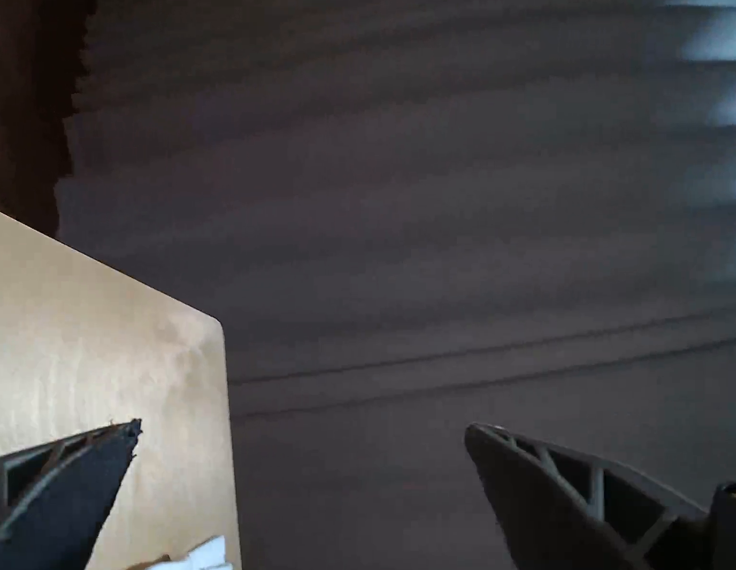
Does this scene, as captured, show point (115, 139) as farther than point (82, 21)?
No

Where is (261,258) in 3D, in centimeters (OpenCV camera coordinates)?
(-26.7, -7.1, 117.1)

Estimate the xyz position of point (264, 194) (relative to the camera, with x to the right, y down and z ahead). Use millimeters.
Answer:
(-266, -243, 1216)

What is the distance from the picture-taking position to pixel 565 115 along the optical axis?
1.213 metres

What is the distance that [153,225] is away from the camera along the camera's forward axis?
4.035 ft

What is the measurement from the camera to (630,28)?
4.204 feet

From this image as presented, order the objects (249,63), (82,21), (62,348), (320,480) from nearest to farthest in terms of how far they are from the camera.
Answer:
(62,348), (320,480), (249,63), (82,21)

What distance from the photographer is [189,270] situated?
118.2 centimetres

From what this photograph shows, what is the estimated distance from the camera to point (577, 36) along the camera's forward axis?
128.2 centimetres

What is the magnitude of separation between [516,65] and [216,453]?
1236 mm

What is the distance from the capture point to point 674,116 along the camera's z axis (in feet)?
3.927

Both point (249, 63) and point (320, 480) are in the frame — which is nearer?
point (320, 480)

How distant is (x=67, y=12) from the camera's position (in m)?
1.529

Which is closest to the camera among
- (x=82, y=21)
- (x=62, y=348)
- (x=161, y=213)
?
(x=62, y=348)

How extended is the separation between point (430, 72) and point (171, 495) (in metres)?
1.225

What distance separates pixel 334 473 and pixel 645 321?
78.0cm

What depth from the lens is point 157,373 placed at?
0.419 metres

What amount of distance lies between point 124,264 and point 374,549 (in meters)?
0.963

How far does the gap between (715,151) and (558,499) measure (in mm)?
1448

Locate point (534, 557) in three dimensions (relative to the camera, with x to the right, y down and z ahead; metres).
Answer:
(0.032, 0.051, 0.084)

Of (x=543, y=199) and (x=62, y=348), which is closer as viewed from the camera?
(x=62, y=348)

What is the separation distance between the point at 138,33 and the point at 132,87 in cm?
23.4

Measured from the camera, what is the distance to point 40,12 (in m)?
1.366
